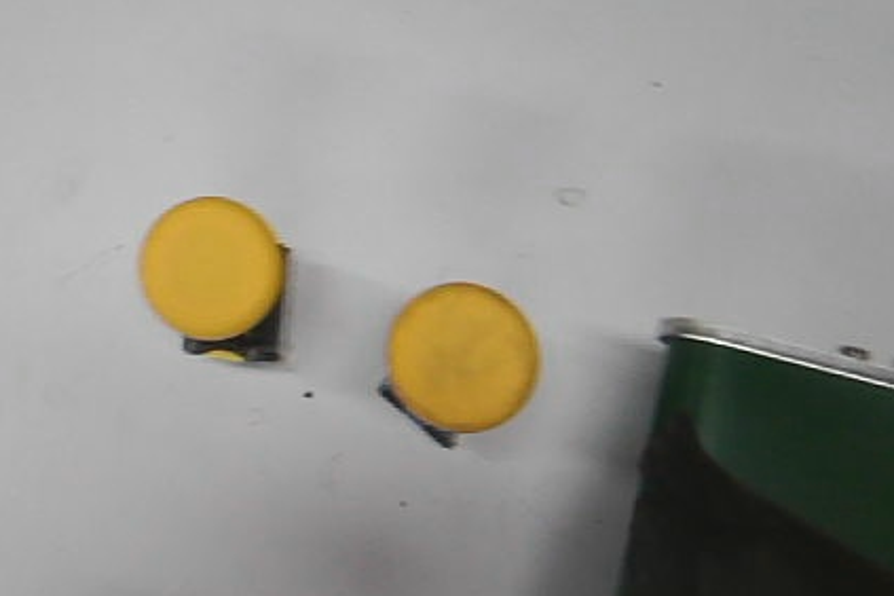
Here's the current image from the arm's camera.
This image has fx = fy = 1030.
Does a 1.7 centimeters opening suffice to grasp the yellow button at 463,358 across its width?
no
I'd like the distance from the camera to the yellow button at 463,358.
10.3 inches
